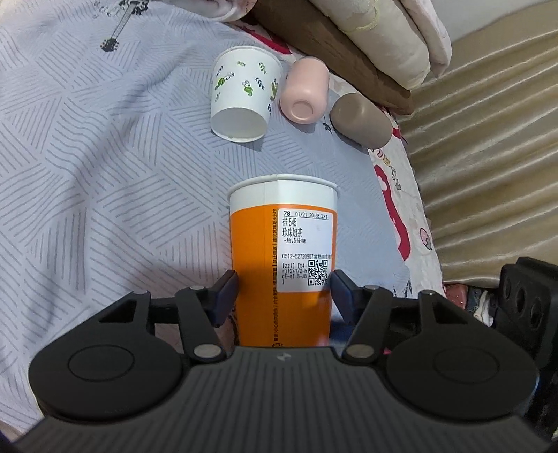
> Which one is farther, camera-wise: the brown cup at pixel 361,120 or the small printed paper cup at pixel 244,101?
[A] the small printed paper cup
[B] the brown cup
[B]
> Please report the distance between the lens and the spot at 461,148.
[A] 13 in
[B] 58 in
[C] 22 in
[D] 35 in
[D]
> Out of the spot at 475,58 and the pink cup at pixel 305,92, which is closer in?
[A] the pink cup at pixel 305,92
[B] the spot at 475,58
[A]
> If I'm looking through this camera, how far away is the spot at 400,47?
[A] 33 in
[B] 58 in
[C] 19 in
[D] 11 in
[C]
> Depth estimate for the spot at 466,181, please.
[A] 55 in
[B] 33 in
[B]
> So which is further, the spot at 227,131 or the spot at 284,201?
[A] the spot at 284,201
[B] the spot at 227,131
[B]
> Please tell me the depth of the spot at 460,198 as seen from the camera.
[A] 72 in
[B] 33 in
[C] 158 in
[B]
